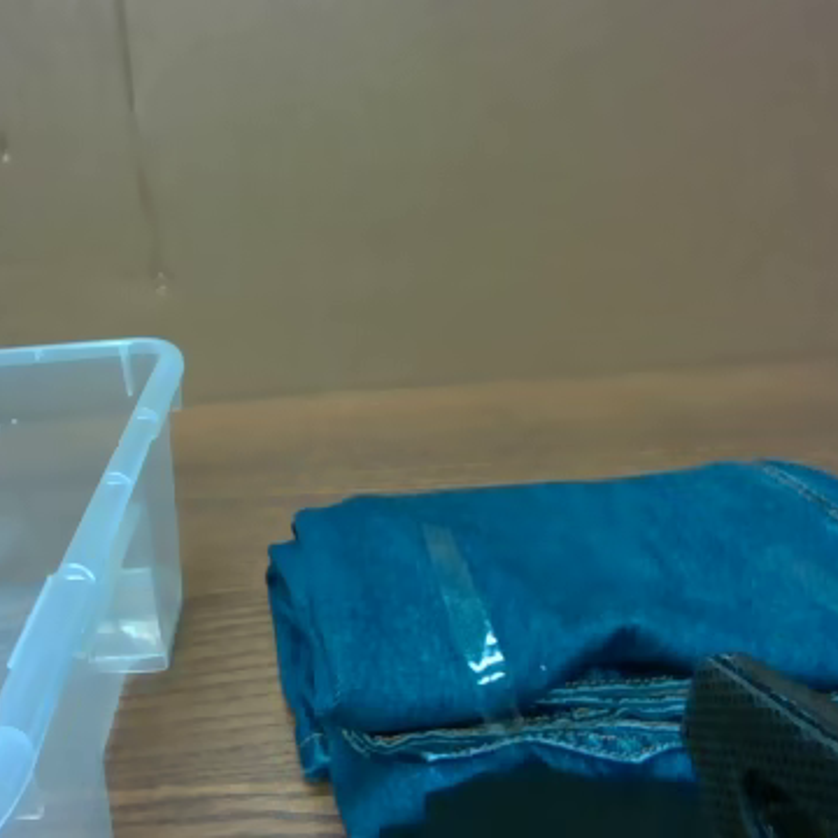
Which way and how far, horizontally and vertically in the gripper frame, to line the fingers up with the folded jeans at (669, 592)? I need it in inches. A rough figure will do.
right 5in, then down 4in
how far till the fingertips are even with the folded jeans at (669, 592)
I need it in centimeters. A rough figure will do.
approximately 16cm
